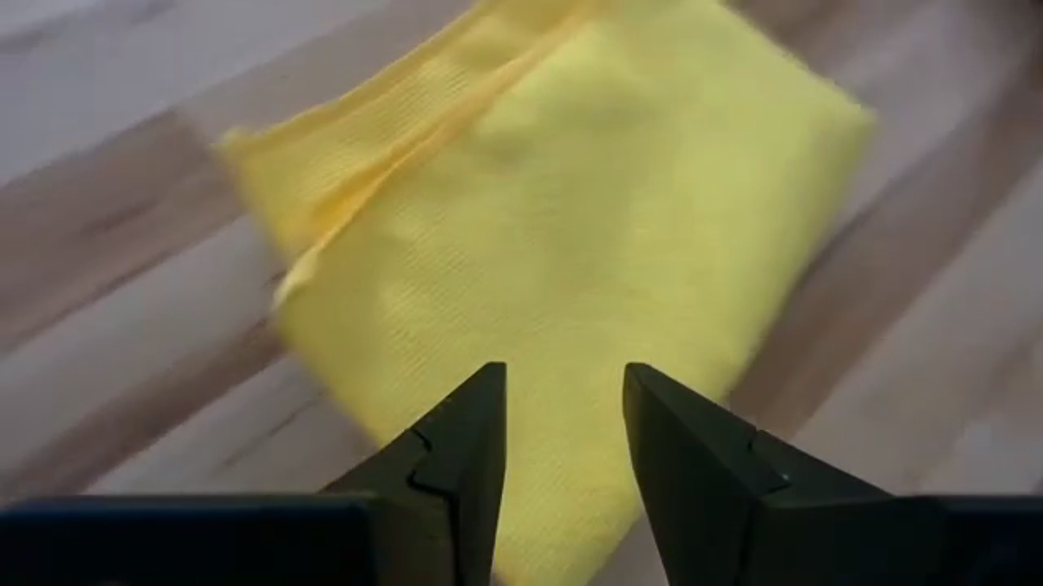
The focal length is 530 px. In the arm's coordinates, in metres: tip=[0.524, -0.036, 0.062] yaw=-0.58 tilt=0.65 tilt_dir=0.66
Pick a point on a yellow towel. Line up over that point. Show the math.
Yellow towel: at (545, 209)
Going straight down, the gripper lands at: (511, 407)
Error right in the image ≈ 0.011 m
Error up in the image ≈ 0.067 m
Image right, in the arm's axes = (cos(yaw), sin(yaw)) = (cos(-0.58), sin(-0.58)) = (0.836, -0.548)
Image up, in the arm's axes = (-sin(yaw), cos(yaw)) = (0.548, 0.836)
Move = error right × image right + error up × image up = 0.011 × (0.836, -0.548) + 0.067 × (0.548, 0.836) = (0.046, 0.050) m
Goal = tip + move = (0.524, -0.036) + (0.046, 0.050) = (0.570, 0.014) m
Length of the move = √(0.046² + 0.050²) = 0.068 m
Lined up to begin with (within 0.02 m)? 0.068 ≥ 0.02, so no
